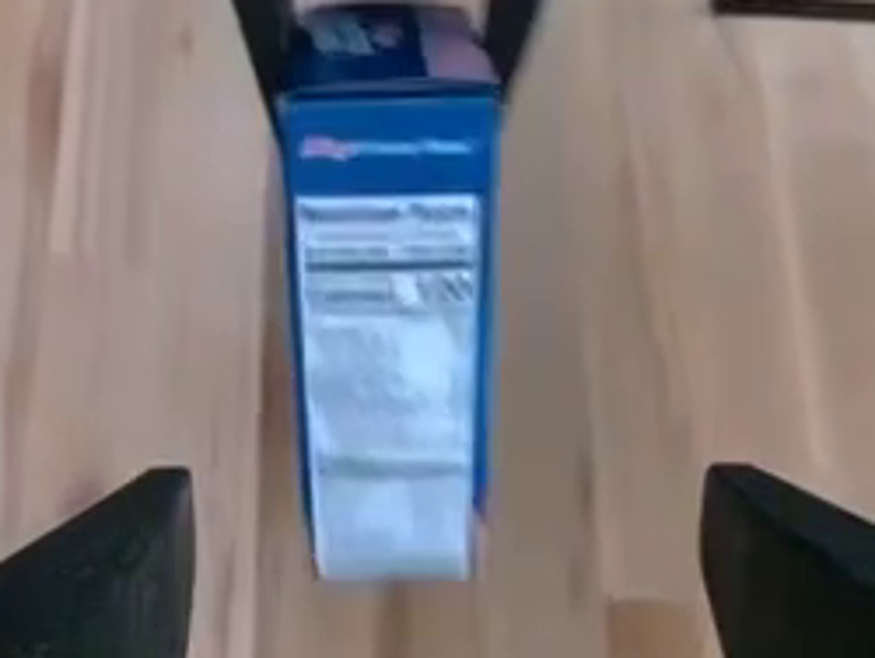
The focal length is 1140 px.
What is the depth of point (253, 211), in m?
0.476
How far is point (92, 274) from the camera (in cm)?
46.2
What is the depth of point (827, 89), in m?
0.519
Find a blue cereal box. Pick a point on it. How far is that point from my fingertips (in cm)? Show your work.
Where the fingertips would meet: pixel (463, 509), depth ≈ 10.9 cm
Blue cereal box: pixel (390, 99), depth ≈ 22.2 cm
Ahead = object depth − fingertip depth = 22.2 − 10.9 = 11.3 cm
Right of the fingertips ≈ -0.3 cm
Down from the fingertips ≈ -6.1 cm
Total distance = √(ahead² + right² + down²) = √(11.3² + (-0.3)² + (-6.1)²) = 12.8 cm
